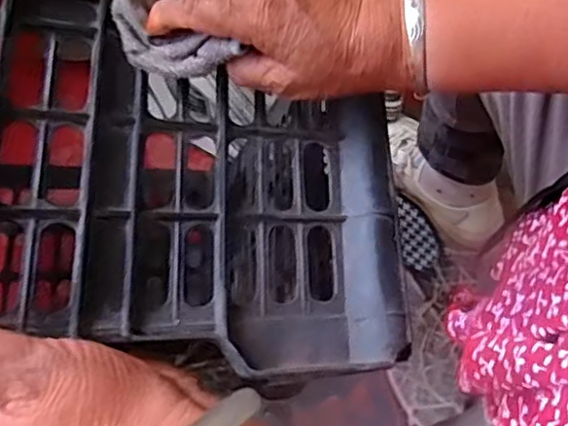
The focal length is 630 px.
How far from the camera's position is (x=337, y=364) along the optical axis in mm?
354

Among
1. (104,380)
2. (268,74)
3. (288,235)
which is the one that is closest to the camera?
(104,380)

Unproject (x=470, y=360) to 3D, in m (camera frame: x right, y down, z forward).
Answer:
(0.089, 0.069, 0.298)

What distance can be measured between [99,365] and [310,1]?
195mm

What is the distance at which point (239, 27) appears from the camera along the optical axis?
1.043ft

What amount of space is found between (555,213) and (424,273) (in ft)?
1.547

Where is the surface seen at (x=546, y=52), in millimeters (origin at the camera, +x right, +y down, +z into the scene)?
(136, -83, 305)

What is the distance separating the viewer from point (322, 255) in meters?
0.376

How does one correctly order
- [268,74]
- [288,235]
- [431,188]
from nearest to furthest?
[268,74] < [288,235] < [431,188]

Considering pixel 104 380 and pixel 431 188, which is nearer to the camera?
pixel 104 380

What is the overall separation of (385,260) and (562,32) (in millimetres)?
163

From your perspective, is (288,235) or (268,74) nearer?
(268,74)

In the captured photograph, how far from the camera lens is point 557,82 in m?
0.321

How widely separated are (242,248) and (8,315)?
0.374 ft

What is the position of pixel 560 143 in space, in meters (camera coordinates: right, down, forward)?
(0.203, -0.050, 0.436)

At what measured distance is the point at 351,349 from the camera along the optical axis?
36.1cm

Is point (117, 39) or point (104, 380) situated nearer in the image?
point (104, 380)

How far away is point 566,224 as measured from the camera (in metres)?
0.324

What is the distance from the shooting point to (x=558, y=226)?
329 millimetres

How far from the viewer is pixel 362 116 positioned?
0.394 meters

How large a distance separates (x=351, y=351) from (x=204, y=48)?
0.185m

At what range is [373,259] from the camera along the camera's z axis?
370 mm

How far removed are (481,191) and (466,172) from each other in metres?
0.054
